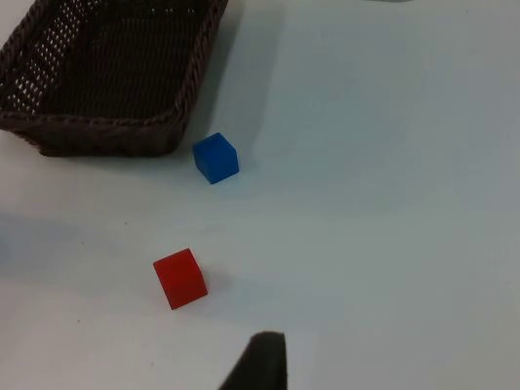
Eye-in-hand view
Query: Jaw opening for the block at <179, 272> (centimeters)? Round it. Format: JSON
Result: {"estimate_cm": 3}
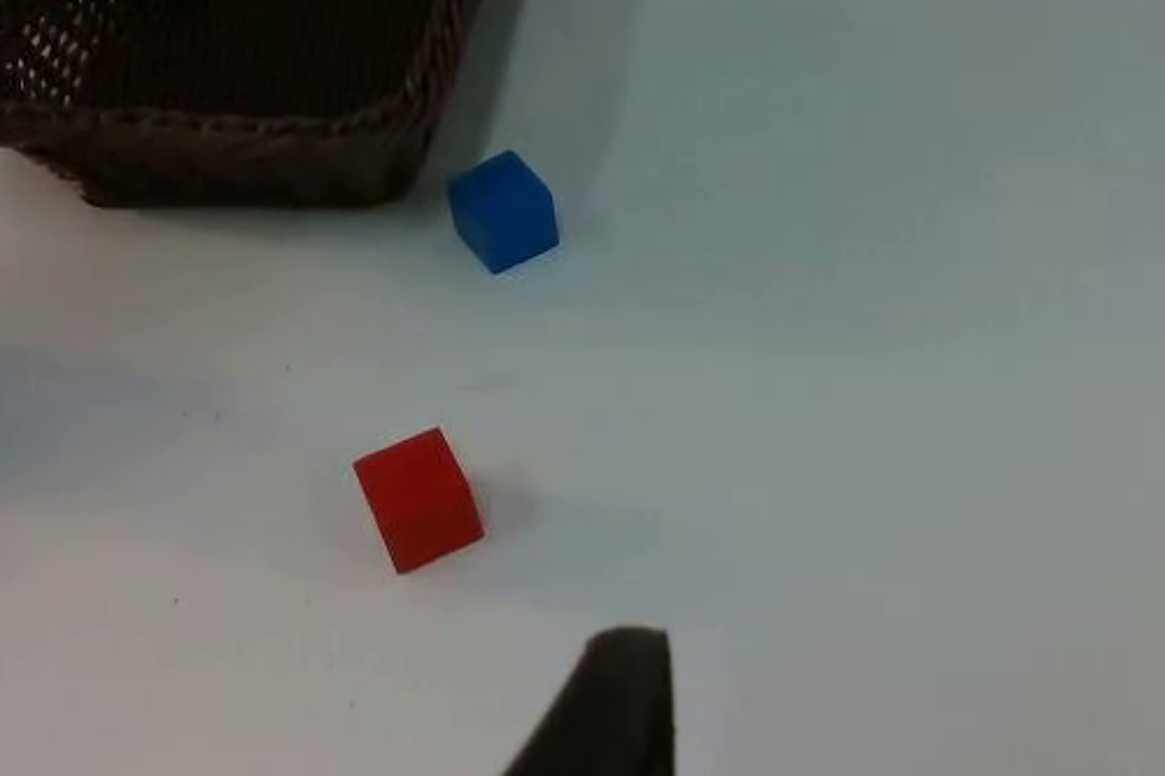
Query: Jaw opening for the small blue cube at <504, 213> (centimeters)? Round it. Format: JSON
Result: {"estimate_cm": 4}
